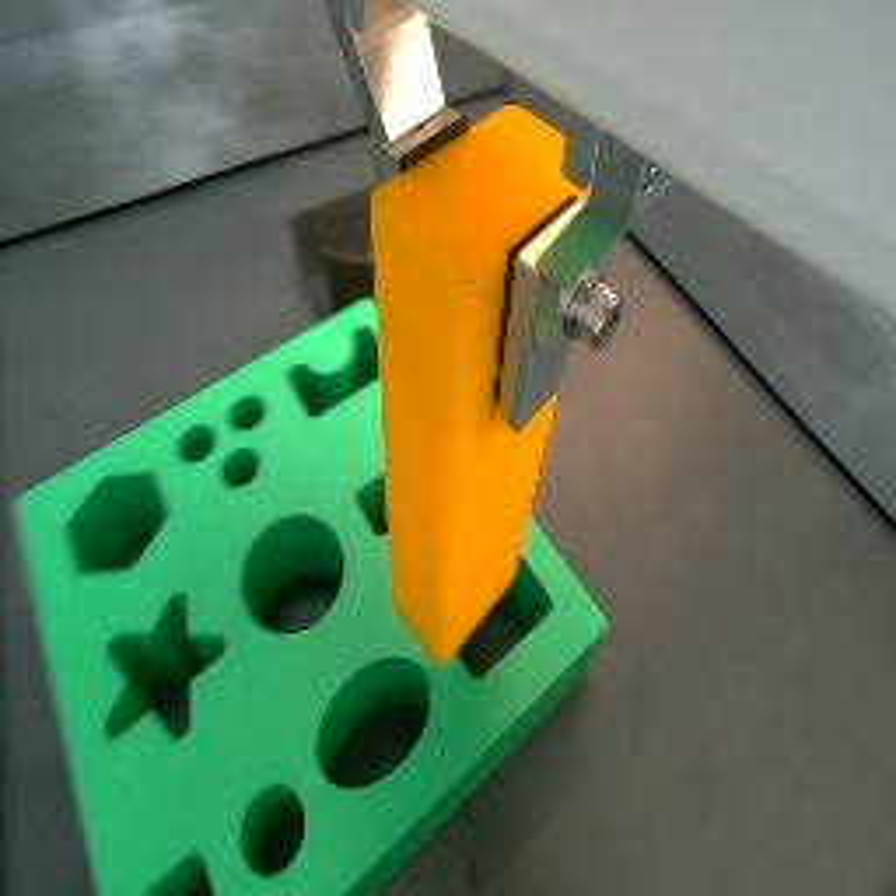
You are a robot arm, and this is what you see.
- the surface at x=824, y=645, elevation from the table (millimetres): 0
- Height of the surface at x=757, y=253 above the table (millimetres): 41
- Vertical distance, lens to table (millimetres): 300
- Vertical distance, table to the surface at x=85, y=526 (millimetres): 39
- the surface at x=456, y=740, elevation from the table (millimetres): 50
